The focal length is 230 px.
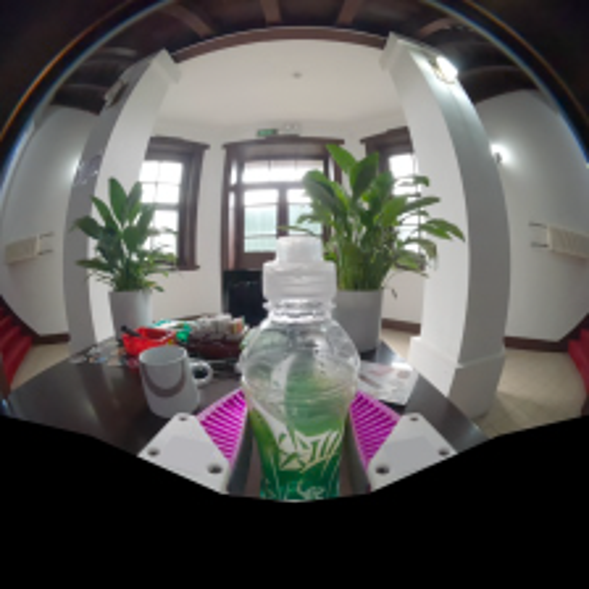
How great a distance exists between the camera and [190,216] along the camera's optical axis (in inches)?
129.63

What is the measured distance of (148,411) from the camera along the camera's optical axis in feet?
0.84

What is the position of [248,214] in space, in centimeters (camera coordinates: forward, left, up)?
(372.8, 81.5, 135.4)

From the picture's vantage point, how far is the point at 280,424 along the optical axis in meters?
0.09

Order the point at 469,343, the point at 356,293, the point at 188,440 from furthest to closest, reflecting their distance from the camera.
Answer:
the point at 469,343, the point at 356,293, the point at 188,440

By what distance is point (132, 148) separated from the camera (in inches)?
41.32

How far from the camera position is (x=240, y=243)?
3.80m

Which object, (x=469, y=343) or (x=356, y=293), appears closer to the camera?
(x=356, y=293)

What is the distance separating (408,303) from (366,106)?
122.27 inches

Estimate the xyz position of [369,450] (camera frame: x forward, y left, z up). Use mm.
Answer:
(71, -29, -62)

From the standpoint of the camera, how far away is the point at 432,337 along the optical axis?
114.5 centimetres

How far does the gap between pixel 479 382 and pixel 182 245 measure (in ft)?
13.06

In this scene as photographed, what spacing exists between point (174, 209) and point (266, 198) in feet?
5.18

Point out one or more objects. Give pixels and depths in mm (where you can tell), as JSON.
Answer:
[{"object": "white cup", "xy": [164, 372], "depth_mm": 251}, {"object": "clear plastic water bottle", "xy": [301, 369]}, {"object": "dark table", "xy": [93, 395]}]

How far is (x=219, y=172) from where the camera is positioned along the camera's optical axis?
334.6cm

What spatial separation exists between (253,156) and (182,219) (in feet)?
5.47

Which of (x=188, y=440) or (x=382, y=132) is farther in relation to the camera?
(x=382, y=132)

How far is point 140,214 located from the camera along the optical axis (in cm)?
53.4
